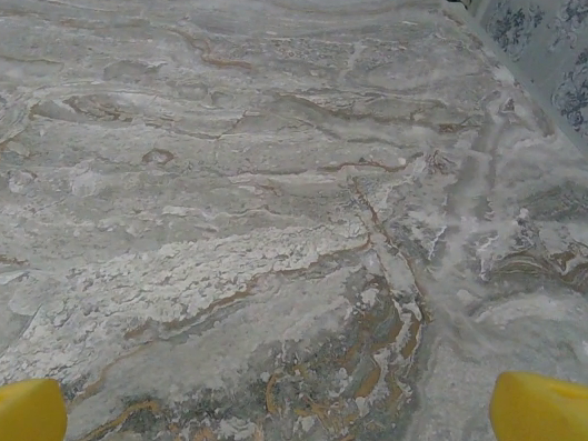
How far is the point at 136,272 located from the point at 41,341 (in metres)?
0.041

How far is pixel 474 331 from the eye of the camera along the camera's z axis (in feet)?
0.560

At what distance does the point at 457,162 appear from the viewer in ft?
0.770

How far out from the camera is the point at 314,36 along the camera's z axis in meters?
0.303

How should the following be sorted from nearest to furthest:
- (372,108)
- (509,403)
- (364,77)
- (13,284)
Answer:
(509,403) → (13,284) → (372,108) → (364,77)

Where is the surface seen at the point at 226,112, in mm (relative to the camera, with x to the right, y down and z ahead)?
(-38, -59, 239)

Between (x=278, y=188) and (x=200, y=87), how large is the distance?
0.089 meters

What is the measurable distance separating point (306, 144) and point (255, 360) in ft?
0.393

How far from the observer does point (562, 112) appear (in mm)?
360

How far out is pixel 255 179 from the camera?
209mm

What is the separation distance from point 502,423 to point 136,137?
0.197 metres

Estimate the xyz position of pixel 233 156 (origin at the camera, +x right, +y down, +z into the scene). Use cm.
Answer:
(-3.0, -3.2, 21.8)

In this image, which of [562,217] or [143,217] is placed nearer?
[143,217]

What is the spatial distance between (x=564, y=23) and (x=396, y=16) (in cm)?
13.6

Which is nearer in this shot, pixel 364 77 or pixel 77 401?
pixel 77 401

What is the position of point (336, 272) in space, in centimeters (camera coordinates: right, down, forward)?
(1.7, 2.2, 18.0)

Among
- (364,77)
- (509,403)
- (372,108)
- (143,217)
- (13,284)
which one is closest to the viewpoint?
(509,403)

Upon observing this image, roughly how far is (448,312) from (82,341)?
139 mm

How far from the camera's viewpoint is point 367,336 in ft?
0.538

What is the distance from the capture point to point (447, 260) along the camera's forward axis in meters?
0.192

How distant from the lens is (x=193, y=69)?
26.2 cm

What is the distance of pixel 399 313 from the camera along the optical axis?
172 mm

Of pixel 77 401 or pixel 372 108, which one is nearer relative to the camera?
pixel 77 401
